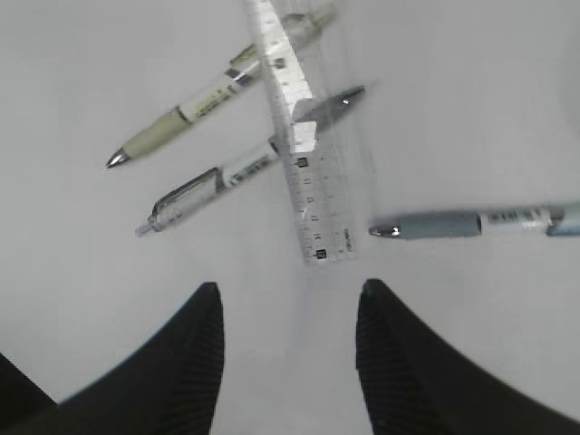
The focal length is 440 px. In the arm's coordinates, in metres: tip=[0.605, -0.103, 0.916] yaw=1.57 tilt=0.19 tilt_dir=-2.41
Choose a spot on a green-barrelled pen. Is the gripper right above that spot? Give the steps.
Green-barrelled pen: at (195, 109)
Going straight down, the gripper lands at: (313, 183)
Error right in the picture ≈ -0.062 m
Error up in the picture ≈ 0.039 m
Picture right, in the arm's axes = (cos(yaw), sin(yaw)) = (cos(1.57), sin(1.57)) = (0.001, 1.000)
Picture up, in the arm's axes = (-sin(yaw), cos(yaw)) = (-1.000, 0.001)
Move = error right × picture right + error up × picture up = -0.062 × (0.001, 1.000) + 0.039 × (-1.000, 0.001) = (-0.039, -0.062) m
New position = tip + move = (0.605, -0.103) + (-0.039, -0.062) = (0.566, -0.165) m
Length of the move = √((-0.039)² + (-0.062)²) = 0.073 m
Lined up (within 0.02 m)? 0.073 ≥ 0.02, so no
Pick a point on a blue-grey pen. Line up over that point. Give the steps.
Blue-grey pen: at (471, 222)
Going straight down, the gripper lands at: (313, 183)
Error right in the picture ≈ 0.082 m
Error up in the picture ≈ -0.016 m
Picture right, in the arm's axes = (cos(yaw), sin(yaw)) = (cos(1.57), sin(1.57)) = (0.001, 1.000)
Picture up, in the arm's axes = (-sin(yaw), cos(yaw)) = (-1.000, 0.001)
Move = error right × picture right + error up × picture up = 0.082 × (0.001, 1.000) + (-0.016) × (-1.000, 0.001) = (0.016, 0.082) m
New position = tip + move = (0.605, -0.103) + (0.016, 0.082) = (0.621, -0.021) m
Length of the move = √(0.016² + 0.082²) = 0.084 m
Lined up before moving (within 0.02 m)? 0.084 ≥ 0.02, so no
